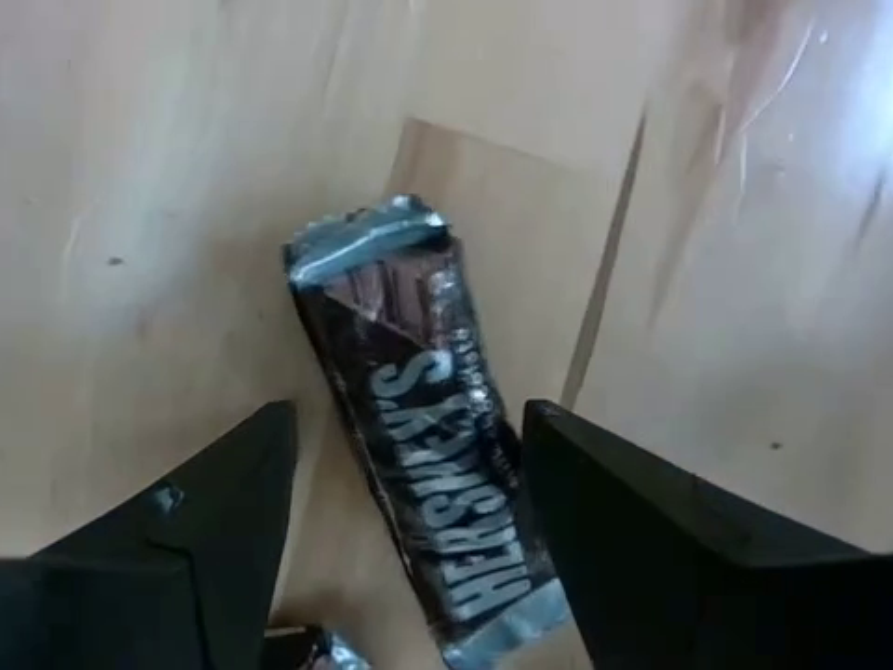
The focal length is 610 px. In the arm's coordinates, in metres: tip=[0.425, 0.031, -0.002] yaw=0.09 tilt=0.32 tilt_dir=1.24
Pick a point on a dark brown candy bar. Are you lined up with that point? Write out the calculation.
Dark brown candy bar: at (425, 449)
Going straight down, the gripper lands at: (422, 432)
Gap right in the picture ≈ -0.002 m
Gap up in the picture ≈ -0.001 m
Picture right, in the arm's axes = (cos(yaw), sin(yaw)) = (cos(0.09), sin(0.09)) = (0.996, 0.090)
Picture up, in the arm's axes = (-sin(yaw), cos(yaw)) = (-0.090, 0.996)
Move = gap right × picture right + gap up × picture up = -0.002 × (0.996, 0.090) + (-0.001) × (-0.090, 0.996) = (-0.002, -0.001) m
Goal = tip + move = (0.425, 0.031) + (-0.002, -0.001) = (0.423, 0.030) m
Length of the move = √((-0.002)² + (-0.001)²) = 0.002 m
Lined up (within 0.02 m)? 0.002 < 0.02, so yes
